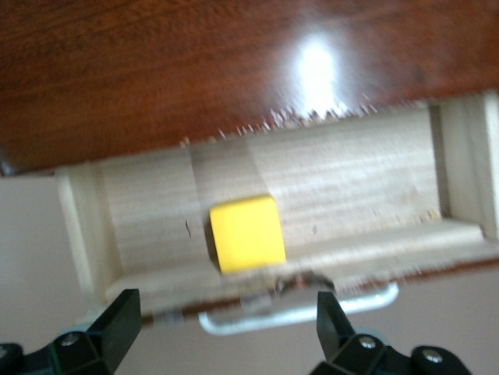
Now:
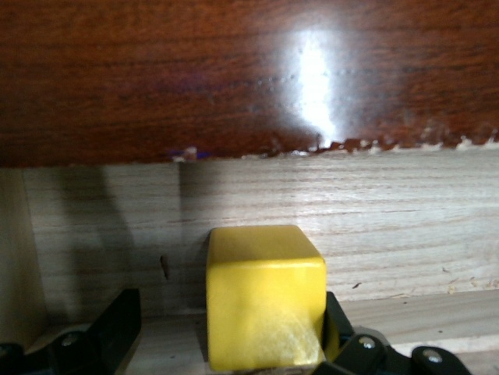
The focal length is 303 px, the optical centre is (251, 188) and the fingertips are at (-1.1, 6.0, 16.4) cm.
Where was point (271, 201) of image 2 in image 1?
[249, 179]
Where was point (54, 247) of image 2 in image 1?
[123, 222]
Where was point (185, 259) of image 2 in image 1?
[201, 224]
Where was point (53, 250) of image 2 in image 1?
[122, 225]
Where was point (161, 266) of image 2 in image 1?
[186, 229]
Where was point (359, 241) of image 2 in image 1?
[311, 199]
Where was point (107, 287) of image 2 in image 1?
[156, 246]
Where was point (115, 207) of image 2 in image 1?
[155, 194]
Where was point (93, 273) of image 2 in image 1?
[147, 237]
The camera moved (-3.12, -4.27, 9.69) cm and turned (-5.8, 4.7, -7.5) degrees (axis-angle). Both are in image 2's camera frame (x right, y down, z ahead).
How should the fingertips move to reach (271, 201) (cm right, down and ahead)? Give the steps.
Match in image 1: (249, 179)
Lens distortion: small
Without the rotation = (249, 179) rotated by (5.8, -4.7, 7.5) degrees = (227, 146)
Disparity in y = 146 - 201 = -55 px
Pixels from centre = 146 - 188 = -42 px
Depth = (focal length * move down - pixels from centre * move ahead) / disparity = (303 * (-4.27) - (-42) * 9.69) / (-55) = (-1293.81 - (-406.98)) / (-55) = -886.83 / (-55) = 16.1 cm
Right of the camera = (x - centre x) * depth / focal length = (271 - 251) * 16.1 / 303 = 1.1 cm
Down from the camera = (y - centre y) * depth / focal length = (201 - 188) * 16.1 / 303 = 0.7 cm
Offset = (right, down, depth) - fingertips = (1.1, 0.7, 16.1) - (-1.1, 6.0, 16.4) = (2.2, -5.3, -0.3) cm
If I closed now, would that point be between the fingertips? no
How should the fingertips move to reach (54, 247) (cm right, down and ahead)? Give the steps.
Match in image 1: (123, 222)
Lens distortion: small
Without the rotation = (123, 222) rotated by (5.8, -4.7, 7.5) degrees = (92, 173)
Disparity in y = 173 - 247 = -74 px
Pixels from centre = 173 - 188 = -15 px
Depth = (focal length * move down - pixels from centre * move ahead) / disparity = (303 * (-4.27) - (-15) * 9.69) / (-74) = (-1293.81 - (-145.35)) / (-74) = -1148.46 / (-74) = 15.5 cm
Right of the camera = (x - centre x) * depth / focal length = (54 - 251) * 15.5 / 303 = -10.1 cm
Down from the camera = (y - centre y) * depth / focal length = (247 - 188) * 15.5 / 303 = 3.0 cm
Offset = (right, down, depth) - fingertips = (-10.1, 3.0, 15.5) - (-1.1, 6.0, 16.4) = (-9.0, -3.0, -0.9) cm
If I closed now, would that point be between the fingertips? no
